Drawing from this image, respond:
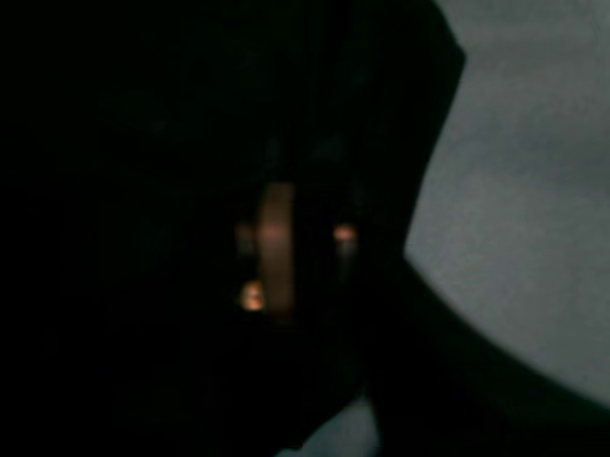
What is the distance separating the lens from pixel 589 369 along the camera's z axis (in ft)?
0.384

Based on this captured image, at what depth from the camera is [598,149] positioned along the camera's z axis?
11.1 cm

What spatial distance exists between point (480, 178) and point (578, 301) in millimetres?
52

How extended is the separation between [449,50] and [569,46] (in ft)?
0.121

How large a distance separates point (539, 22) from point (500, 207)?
0.197ft

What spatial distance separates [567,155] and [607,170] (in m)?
0.013

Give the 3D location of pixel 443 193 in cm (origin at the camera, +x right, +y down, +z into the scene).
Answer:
(4.8, -1.2, 12.0)

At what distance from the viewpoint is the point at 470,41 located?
4.55 inches

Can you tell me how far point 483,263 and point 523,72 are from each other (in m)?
0.064

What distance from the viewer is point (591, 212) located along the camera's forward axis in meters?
0.113

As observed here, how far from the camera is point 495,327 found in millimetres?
122

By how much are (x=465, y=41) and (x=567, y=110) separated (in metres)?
0.040

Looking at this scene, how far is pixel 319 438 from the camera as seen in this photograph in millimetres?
140

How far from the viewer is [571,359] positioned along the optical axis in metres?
0.118

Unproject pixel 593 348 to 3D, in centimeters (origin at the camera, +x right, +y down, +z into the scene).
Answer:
(9.7, 4.0, 11.6)

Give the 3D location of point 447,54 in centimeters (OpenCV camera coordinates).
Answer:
(4.6, -5.7, 11.4)

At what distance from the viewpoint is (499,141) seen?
116mm

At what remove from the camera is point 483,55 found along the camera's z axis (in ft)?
0.378
